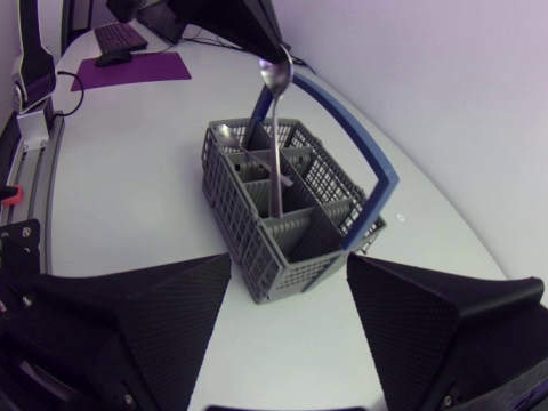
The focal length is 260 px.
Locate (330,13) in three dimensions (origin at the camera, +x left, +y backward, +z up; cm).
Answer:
(-21.6, -82.3, 77.9)

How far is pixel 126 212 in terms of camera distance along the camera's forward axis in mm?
330

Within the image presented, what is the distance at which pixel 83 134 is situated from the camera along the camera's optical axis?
394 millimetres

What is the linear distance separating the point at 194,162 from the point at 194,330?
1.273ft

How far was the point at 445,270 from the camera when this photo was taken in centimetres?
43.8

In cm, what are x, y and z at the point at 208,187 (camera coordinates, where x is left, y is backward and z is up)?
(9.5, -36.8, 2.5)

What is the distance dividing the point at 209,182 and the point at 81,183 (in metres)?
0.219

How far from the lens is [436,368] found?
0.044m

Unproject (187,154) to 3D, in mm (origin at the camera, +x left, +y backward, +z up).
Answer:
(155, -442, 89)

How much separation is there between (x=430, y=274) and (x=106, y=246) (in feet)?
1.149

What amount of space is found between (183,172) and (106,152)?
15.4 cm

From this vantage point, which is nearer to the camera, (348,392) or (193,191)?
(348,392)

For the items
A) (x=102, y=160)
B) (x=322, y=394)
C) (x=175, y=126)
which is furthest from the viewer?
(x=175, y=126)

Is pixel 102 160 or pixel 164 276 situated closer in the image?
pixel 164 276

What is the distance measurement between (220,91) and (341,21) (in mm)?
594

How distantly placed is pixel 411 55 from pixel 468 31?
212 mm

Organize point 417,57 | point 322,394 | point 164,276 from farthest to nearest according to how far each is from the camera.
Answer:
point 417,57, point 322,394, point 164,276

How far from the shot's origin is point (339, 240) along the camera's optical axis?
259 mm

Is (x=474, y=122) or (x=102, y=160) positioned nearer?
(x=102, y=160)

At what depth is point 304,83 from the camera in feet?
0.811

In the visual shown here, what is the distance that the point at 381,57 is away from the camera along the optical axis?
70.9 cm

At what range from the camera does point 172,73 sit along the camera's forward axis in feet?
2.081

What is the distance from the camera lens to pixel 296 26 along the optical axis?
3.294 ft
